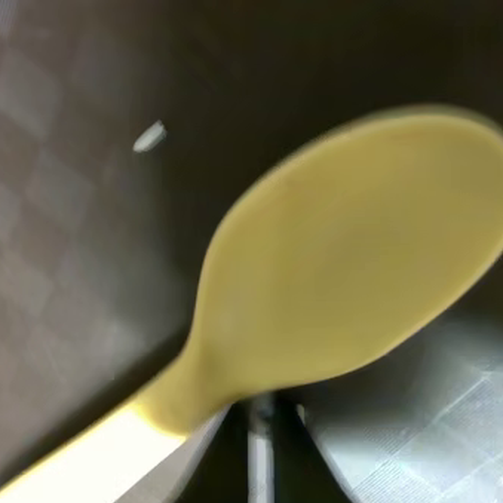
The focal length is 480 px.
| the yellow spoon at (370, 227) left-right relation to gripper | Right |
